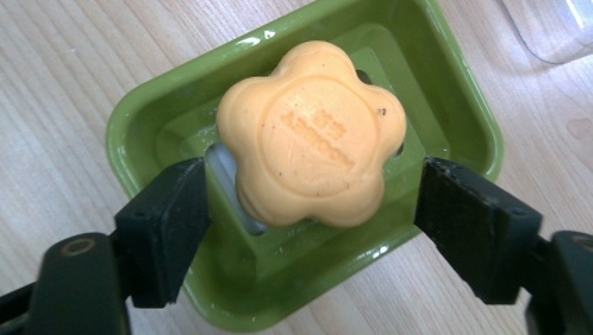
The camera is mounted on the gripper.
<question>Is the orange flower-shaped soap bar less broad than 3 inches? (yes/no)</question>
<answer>Yes.</answer>
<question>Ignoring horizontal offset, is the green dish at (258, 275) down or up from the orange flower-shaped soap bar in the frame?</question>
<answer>Down.</answer>
